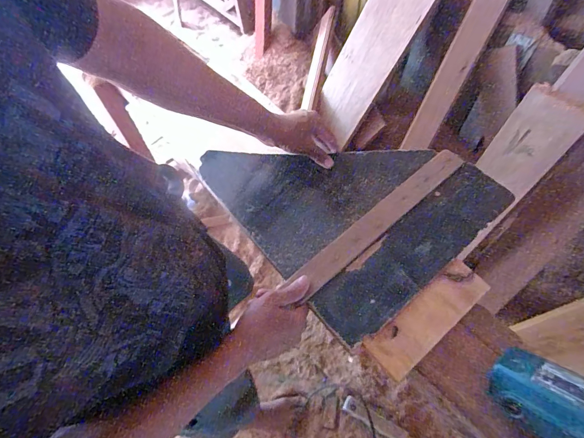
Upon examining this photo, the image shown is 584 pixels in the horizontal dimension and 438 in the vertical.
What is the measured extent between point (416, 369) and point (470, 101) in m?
0.984

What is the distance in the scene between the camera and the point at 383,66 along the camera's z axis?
1187mm

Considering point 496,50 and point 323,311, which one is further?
point 496,50

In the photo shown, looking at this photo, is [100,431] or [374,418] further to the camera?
[374,418]

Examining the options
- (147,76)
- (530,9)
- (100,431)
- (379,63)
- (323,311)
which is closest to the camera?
(100,431)

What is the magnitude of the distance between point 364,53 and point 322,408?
121.7 centimetres

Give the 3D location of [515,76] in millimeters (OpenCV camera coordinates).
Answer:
(659, -422, 1001)

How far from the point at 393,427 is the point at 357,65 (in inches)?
46.96

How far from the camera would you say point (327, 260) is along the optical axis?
0.517 meters

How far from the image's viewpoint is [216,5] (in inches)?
77.18

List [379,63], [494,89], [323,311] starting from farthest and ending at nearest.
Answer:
[379,63], [494,89], [323,311]

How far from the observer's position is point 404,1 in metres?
1.096

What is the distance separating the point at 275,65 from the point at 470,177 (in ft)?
3.932

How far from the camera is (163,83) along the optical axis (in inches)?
16.94

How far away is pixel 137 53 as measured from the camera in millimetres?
396

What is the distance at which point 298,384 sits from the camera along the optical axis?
1145 millimetres

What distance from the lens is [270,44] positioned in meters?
1.517

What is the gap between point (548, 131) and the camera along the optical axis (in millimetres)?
700

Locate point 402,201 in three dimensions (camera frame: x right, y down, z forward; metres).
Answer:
(0.179, -0.028, 0.551)

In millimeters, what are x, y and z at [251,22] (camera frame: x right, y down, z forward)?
(-225, -1097, 1912)

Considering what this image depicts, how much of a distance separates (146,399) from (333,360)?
90.5 cm

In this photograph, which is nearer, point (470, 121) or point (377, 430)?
point (377, 430)

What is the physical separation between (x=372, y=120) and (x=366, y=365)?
0.860 metres
